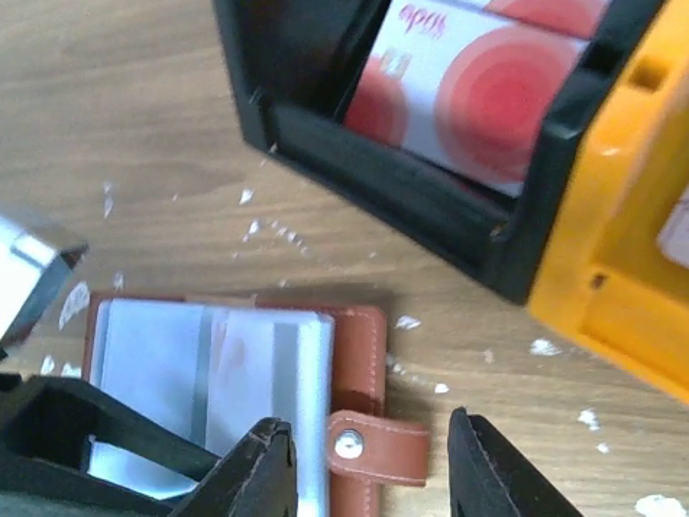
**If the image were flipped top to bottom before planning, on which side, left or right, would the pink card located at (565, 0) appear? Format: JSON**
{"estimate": "right"}

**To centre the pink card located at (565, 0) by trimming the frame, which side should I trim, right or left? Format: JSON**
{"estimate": "left"}

